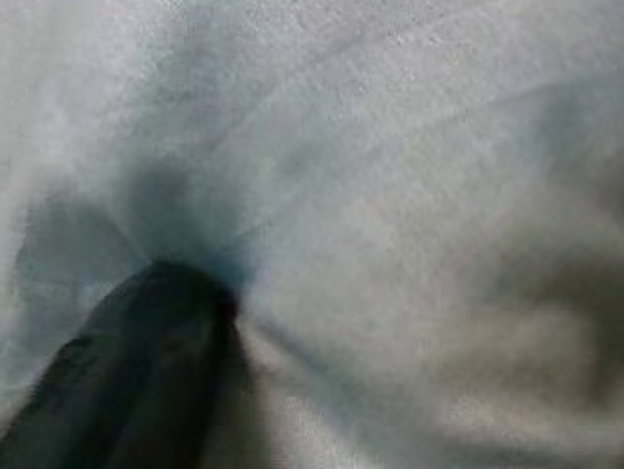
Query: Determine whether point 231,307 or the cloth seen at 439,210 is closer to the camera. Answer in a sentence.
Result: Of the two, point 231,307 and the cloth seen at 439,210, the one nearest the camera is the cloth seen at 439,210.
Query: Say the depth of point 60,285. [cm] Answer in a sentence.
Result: From the viewpoint of this photo, point 60,285 is 10.2cm away.
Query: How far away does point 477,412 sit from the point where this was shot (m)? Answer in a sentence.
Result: The camera sees point 477,412 at a depth of 0.070m.
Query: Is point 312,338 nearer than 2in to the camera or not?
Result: Nope.
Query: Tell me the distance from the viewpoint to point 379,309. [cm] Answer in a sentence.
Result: Seen from the camera, point 379,309 lies at a depth of 7.3cm.
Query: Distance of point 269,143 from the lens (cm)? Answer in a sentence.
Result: The camera is separated from point 269,143 by 7.8cm.
